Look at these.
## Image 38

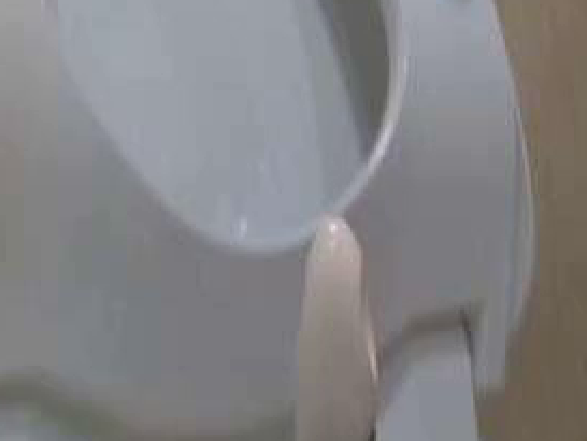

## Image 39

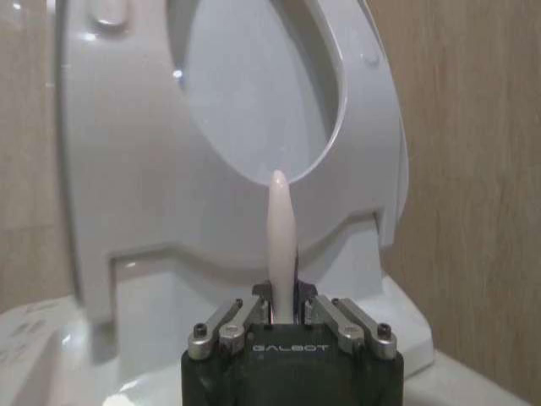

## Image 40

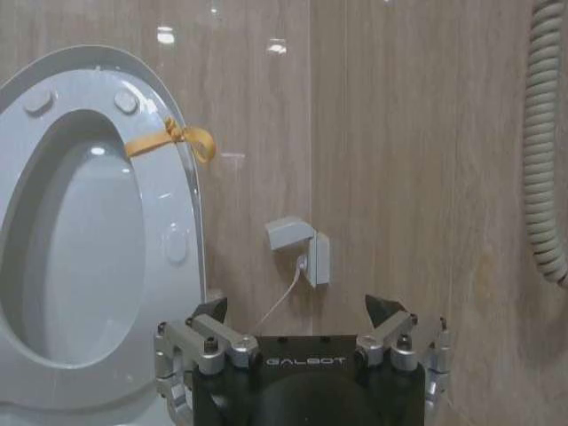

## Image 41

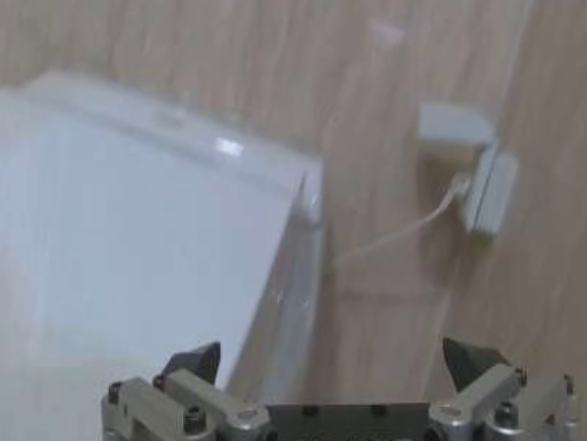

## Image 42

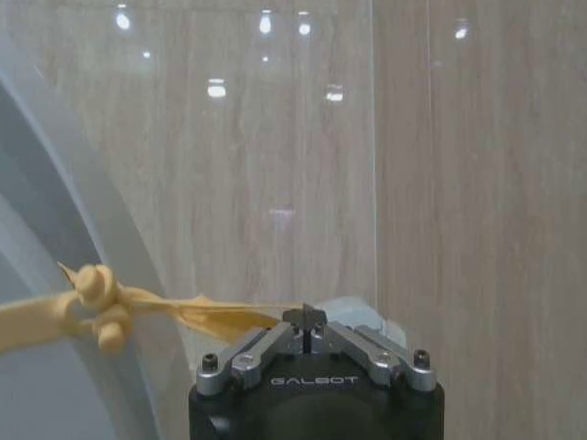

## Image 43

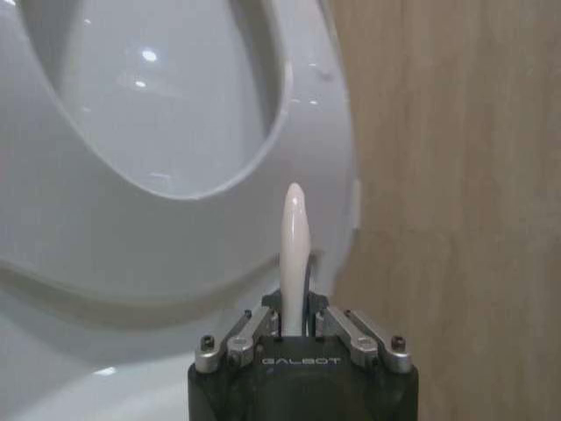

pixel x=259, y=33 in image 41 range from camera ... 83.0 cm
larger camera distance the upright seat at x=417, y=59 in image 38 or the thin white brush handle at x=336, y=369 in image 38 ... the upright seat
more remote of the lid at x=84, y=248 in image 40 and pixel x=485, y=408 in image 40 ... the lid at x=84, y=248 in image 40
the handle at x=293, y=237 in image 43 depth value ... 18.4 cm
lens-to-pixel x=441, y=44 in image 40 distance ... 40.2 cm
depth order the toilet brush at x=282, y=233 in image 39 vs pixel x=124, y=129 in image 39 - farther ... pixel x=124, y=129 in image 39
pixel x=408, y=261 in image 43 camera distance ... 63.1 cm
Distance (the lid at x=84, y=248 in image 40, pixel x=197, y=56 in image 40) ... 49.2 cm
